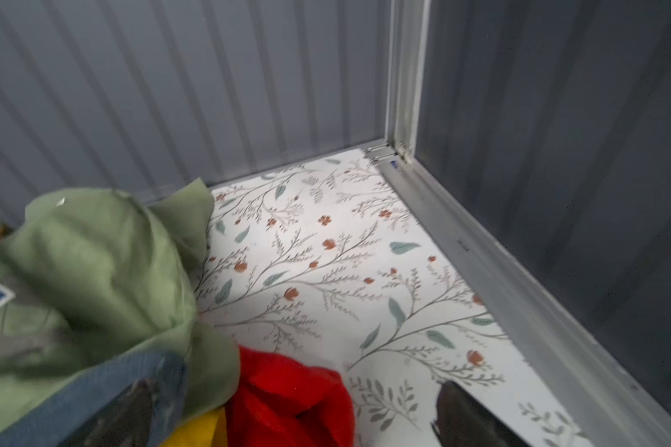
Q: Is the gripper lined up with the cloth at (291,420) to within 50 mm?
(A) Yes
(B) No
A: B
Q: Going 80 mm along the direction the fingers point: short of the cloth at (291,420) still?
(A) No
(B) Yes
A: A
